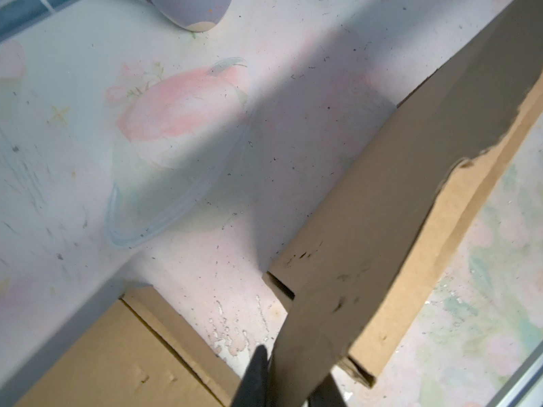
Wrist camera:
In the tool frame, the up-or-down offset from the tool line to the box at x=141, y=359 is 113 mm down.
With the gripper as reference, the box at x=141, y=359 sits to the left.
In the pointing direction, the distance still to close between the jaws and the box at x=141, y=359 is 76 mm.
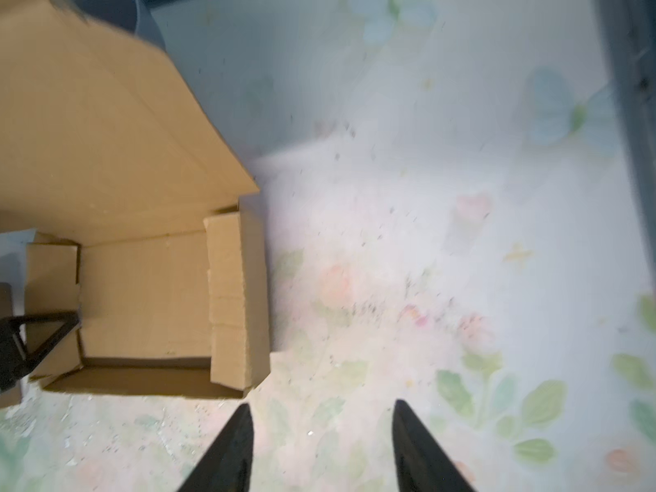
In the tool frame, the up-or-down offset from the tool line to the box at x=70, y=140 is 68 mm up.
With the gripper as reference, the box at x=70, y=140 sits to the left.
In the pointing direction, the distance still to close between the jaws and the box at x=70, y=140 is 155 mm.
